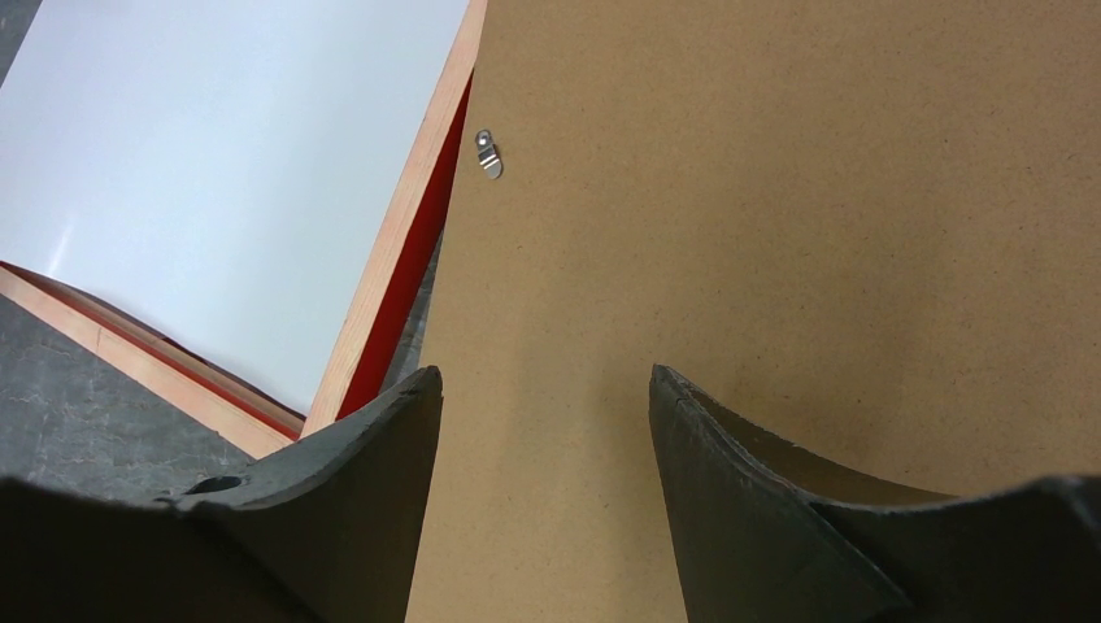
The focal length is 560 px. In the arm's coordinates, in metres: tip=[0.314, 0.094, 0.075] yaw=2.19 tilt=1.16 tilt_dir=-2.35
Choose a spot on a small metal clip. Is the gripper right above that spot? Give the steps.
Small metal clip: at (487, 149)
Going straight down, the gripper lands at: (598, 394)
Offset right in the image ≈ -0.043 m
Offset up in the image ≈ 0.100 m
Image right, in the arm's axes = (cos(yaw), sin(yaw)) = (cos(2.19), sin(2.19)) = (-0.580, 0.814)
Image up, in the arm's axes = (-sin(yaw), cos(yaw)) = (-0.814, -0.580)
Move = offset right × image right + offset up × image up = -0.043 × (-0.580, 0.814) + 0.100 × (-0.814, -0.580) = (-0.056, -0.093) m
New position = tip + move = (0.314, 0.094) + (-0.056, -0.093) = (0.258, 0.001) m
Distance to move = √((-0.056)² + (-0.093)²) = 0.109 m
Lined up (within 0.02 m)? 0.109 ≥ 0.02, so no
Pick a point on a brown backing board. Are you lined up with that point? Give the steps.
Brown backing board: at (786, 214)
Going straight down, the gripper lands at: (598, 394)
Offset right in the image ≈ 0.066 m
Offset up in the image ≈ 0.053 m
Image right, in the arm's axes = (cos(yaw), sin(yaw)) = (cos(2.19), sin(2.19)) = (-0.580, 0.814)
Image up, in the arm's axes = (-sin(yaw), cos(yaw)) = (-0.814, -0.580)
Move = offset right × image right + offset up × image up = 0.066 × (-0.580, 0.814) + 0.053 × (-0.814, -0.580) = (-0.081, 0.023) m
New position = tip + move = (0.314, 0.094) + (-0.081, 0.023) = (0.233, 0.117) m
Distance to move = √((-0.081)² + 0.023²) = 0.084 m
Lined up (within 0.02 m)? 0.084 ≥ 0.02, so no
